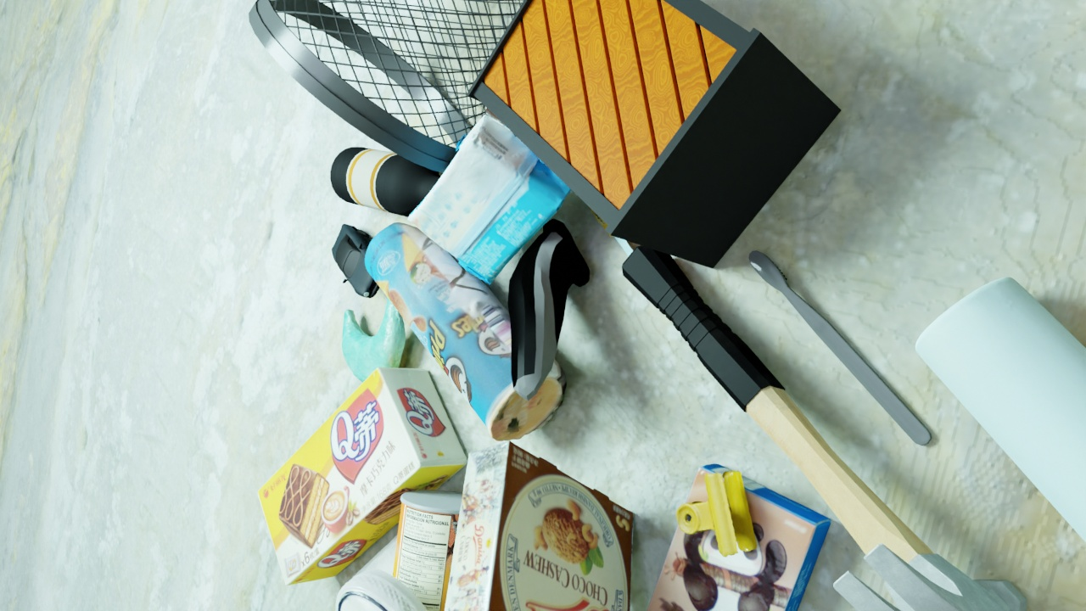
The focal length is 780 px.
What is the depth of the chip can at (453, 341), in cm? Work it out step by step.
Opposite edges: (387, 226), (539, 427)
Actual span across the view ≈ 22.1 cm
Span in the image = √((539 - 387)² + (427 - 226)²) = 252 px
Distance = focal length × actual span / span in the image = 780 × 22.1 / 252 = 68.4 cm
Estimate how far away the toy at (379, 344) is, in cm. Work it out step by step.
Opposite edges: (388, 300), (362, 381)
Actual span across the view ≈ 8.5 cm
Span in the image = √((388 - 362)² + (381 - 300)²) = 85 px
Distance = focal length × actual span / span in the image = 780 × 8.5 / 85 = 78.0 cm
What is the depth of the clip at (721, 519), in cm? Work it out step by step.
Opposite edges: (725, 471), (725, 556)
Actual span across the view ≈ 5.5 cm
Span in the image = 556 - 471 = 85 px
Distance = focal length × actual span / span in the image = 780 × 5.5 / 85 = 50.5 cm
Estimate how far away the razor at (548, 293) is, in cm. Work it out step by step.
Opposite edges: (571, 234), (510, 374)
Actual span across the view ≈ 11.9 cm
Span in the image = √((571 - 510)² + (374 - 234)²) = 153 px
Distance = focal length × actual span / span in the image = 780 × 11.9 / 153 = 60.7 cm
